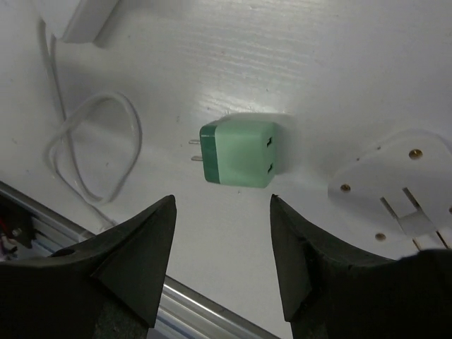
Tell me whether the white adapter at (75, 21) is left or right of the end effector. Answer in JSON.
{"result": "left"}
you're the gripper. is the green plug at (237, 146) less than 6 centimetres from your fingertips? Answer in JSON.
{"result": true}
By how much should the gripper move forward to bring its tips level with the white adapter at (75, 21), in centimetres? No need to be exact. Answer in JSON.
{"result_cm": 12}
